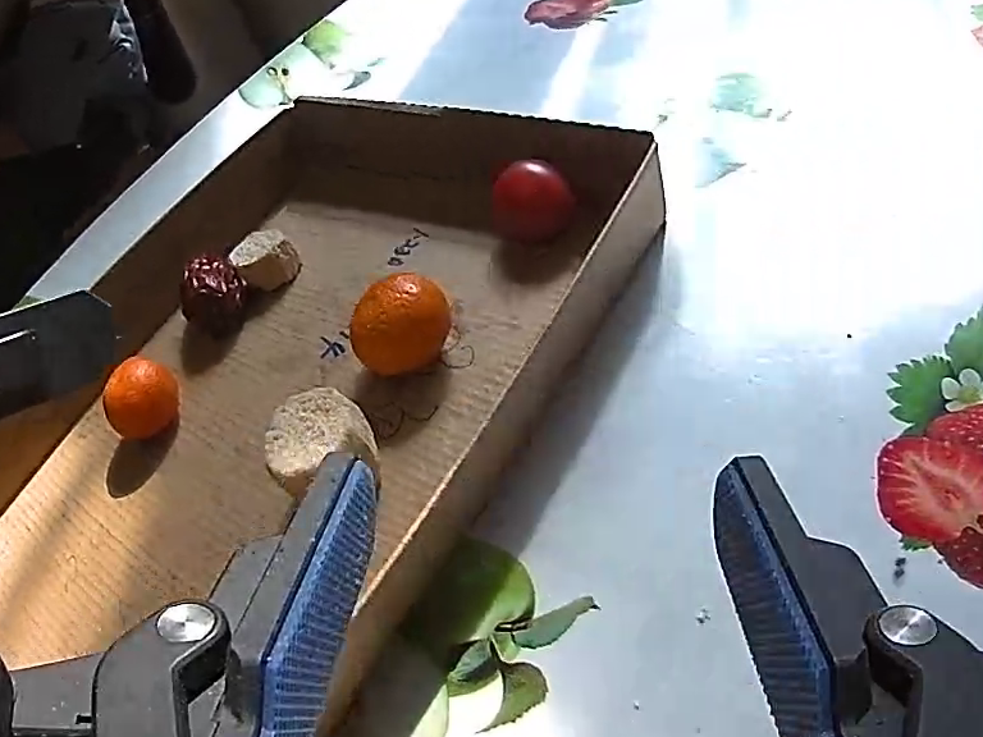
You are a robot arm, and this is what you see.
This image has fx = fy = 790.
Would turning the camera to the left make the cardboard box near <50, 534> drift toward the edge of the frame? No.
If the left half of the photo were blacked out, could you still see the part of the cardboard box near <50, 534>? No.
